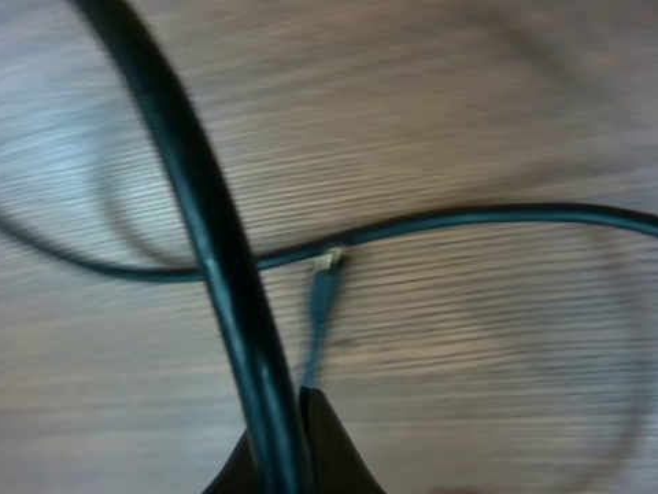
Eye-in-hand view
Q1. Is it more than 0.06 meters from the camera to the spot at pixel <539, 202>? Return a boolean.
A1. true

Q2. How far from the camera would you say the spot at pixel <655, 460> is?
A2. 0.162 meters

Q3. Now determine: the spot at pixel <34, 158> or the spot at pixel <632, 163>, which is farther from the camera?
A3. the spot at pixel <34, 158>

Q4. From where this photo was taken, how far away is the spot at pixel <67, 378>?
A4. 0.187 meters

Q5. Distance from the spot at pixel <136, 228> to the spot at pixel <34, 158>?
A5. 0.049 meters

